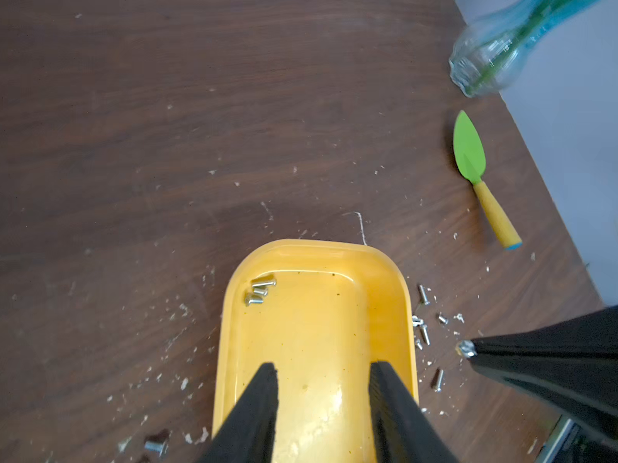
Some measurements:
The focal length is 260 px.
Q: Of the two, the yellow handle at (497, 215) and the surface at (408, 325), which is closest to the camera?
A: It looks like the surface at (408, 325) is nearer.
